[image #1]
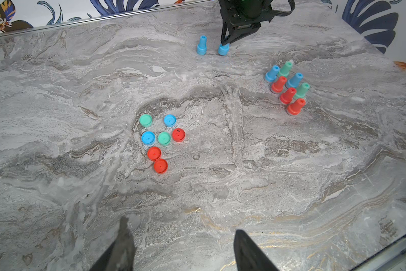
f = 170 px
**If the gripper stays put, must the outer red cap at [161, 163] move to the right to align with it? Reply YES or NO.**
YES

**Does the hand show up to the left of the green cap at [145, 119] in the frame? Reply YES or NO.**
NO

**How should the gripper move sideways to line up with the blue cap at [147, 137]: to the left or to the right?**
left

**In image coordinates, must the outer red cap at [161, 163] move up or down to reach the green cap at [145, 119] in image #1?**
up

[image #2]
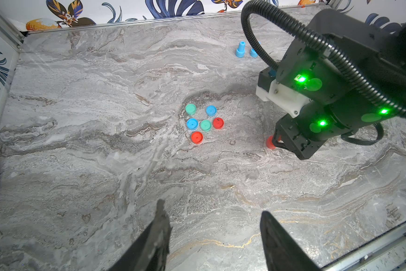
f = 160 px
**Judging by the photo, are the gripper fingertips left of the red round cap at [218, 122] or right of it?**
left

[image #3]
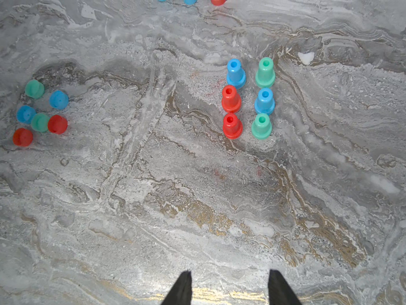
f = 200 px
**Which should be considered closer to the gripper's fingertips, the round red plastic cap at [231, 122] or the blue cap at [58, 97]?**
the round red plastic cap

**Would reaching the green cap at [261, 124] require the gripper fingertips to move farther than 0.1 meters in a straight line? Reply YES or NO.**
YES

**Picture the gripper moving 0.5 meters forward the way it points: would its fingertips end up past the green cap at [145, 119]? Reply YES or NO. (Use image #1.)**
YES

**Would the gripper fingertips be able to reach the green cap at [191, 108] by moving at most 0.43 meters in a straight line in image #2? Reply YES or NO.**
YES

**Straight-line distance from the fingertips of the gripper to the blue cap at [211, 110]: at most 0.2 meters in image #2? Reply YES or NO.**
NO

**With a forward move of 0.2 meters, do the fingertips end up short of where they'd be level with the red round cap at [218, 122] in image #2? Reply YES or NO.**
YES

